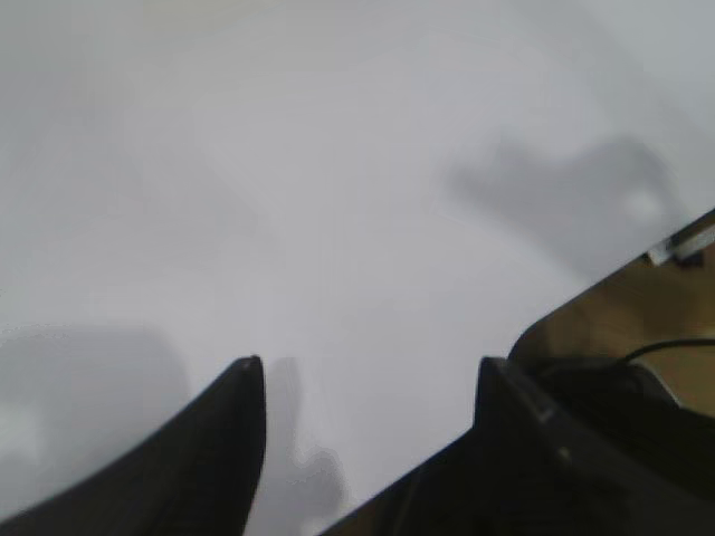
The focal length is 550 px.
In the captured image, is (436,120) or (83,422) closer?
(83,422)

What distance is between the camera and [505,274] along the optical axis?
281 millimetres

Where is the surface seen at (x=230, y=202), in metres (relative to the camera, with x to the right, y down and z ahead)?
(-0.067, -0.025, 0.292)

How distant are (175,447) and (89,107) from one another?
0.281 metres

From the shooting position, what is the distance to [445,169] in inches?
11.90

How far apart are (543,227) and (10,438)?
0.899ft

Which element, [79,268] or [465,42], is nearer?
[79,268]

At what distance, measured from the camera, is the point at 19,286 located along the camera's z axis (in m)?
0.272

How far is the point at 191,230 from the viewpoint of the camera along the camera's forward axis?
0.285m

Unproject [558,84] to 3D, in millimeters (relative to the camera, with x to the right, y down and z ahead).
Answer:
(118, -97, 325)

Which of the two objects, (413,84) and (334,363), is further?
(413,84)

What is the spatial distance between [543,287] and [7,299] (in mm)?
265

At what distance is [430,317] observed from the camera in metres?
0.272

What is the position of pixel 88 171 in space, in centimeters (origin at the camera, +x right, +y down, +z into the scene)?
(-14.3, -4.2, 29.6)

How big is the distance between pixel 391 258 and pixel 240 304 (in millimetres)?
79

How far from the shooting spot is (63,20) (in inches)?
13.03

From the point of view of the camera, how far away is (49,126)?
1.001 ft

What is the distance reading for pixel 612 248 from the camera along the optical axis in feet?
0.946

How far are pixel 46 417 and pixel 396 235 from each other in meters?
0.185

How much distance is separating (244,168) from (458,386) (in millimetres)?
160

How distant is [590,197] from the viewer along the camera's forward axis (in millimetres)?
299
